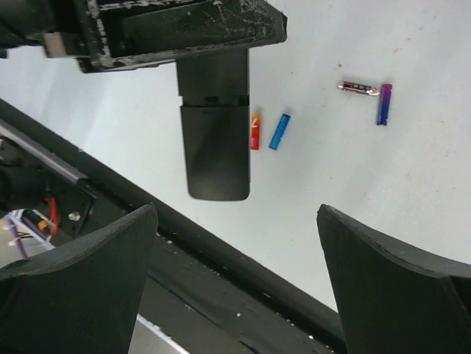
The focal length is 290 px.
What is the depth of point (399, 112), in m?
0.302
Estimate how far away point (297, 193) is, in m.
0.338
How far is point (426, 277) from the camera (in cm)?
6.3
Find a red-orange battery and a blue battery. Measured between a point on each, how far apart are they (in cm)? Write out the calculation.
Red-orange battery: at (255, 118), depth ≈ 34.1 cm
Blue battery: at (285, 118), depth ≈ 33.0 cm
Offset across the image ≈ 3.3 cm
Depth offset = 34.1 - 33.0 = 1.1 cm
Distance = sqrt(offset across the image^2 + depth offset^2) = sqrt(3.3^2 + 1.1^2) = 3.5 cm
